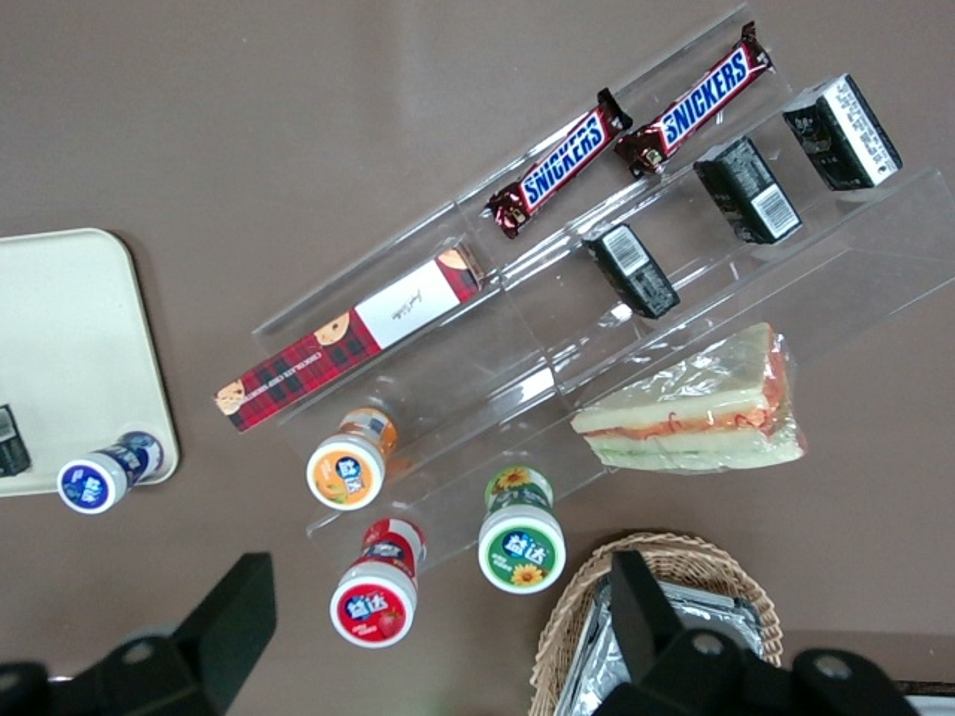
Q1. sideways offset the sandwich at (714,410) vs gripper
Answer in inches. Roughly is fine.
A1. 6 in to the right, roughly.

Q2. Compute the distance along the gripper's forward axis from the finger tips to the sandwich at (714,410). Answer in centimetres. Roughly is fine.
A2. That'd be 17 cm.

